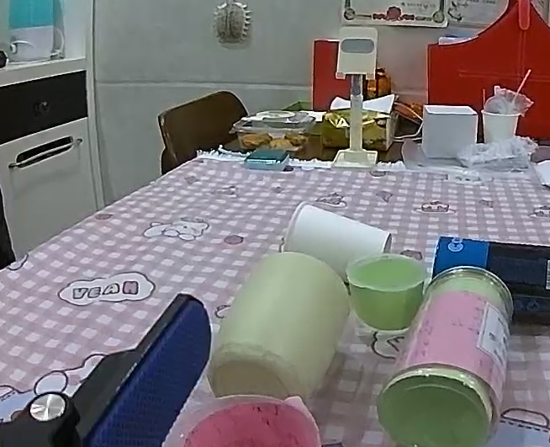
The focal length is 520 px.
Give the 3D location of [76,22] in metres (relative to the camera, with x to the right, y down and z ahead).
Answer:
(-0.693, -0.618, 1.546)

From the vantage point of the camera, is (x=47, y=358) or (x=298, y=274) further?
(x=47, y=358)

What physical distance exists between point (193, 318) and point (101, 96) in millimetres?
1674

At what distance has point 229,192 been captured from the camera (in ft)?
2.484

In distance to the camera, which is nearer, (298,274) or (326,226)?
(298,274)

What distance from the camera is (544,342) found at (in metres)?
0.365

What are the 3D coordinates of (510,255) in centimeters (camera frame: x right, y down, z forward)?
(18.2, 2.8, 37.9)

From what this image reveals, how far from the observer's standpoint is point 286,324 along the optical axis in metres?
0.310

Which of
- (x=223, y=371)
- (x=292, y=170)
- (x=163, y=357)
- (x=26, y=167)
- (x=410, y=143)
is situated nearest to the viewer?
(x=163, y=357)

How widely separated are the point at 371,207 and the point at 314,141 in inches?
14.98

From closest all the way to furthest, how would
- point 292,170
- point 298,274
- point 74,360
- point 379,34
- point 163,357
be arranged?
point 163,357 → point 298,274 → point 74,360 → point 292,170 → point 379,34

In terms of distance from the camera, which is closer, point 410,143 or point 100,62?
point 410,143

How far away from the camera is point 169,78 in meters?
1.525

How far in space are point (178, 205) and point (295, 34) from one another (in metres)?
0.821

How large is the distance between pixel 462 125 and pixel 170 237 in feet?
1.910

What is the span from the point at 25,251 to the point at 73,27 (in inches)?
28.34

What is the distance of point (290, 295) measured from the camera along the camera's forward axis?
0.333 m

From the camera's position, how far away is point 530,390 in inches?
12.45

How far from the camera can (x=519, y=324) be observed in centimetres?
39.4

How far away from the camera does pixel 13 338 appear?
1.320 ft

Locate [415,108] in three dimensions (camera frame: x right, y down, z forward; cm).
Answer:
(33.8, -28.1, 121.1)

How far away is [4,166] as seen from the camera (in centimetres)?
130.2

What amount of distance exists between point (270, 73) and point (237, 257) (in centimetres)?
96.6
